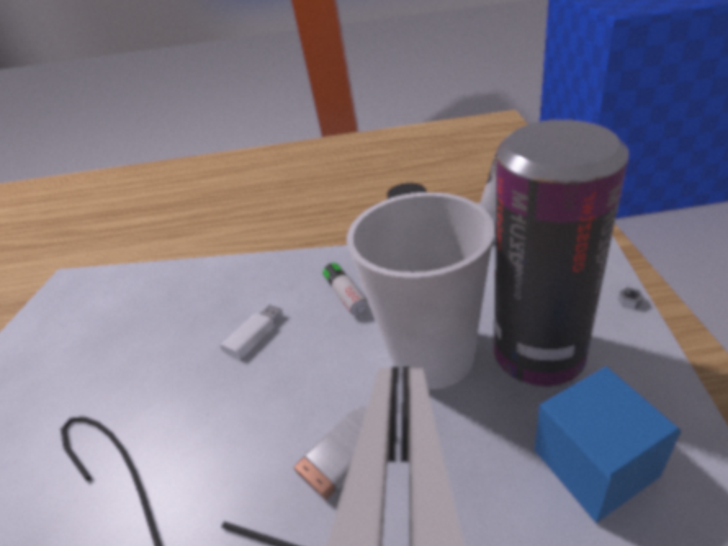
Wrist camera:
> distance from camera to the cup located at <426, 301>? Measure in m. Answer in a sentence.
The depth of the cup located at <426, 301> is 0.212 meters.
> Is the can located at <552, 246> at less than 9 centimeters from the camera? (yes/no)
No.
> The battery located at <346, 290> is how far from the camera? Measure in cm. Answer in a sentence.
From where the picture was taken, the battery located at <346, 290> is about 32.4 centimeters away.
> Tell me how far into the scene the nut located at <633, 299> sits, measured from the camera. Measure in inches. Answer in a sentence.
The nut located at <633, 299> is at a depth of 11.1 inches.
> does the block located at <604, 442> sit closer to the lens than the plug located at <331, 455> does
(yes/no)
Yes.
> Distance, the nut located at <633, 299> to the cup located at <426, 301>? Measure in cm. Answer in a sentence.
The Euclidean distance from the nut located at <633, 299> to the cup located at <426, 301> measures 15.8 centimeters.
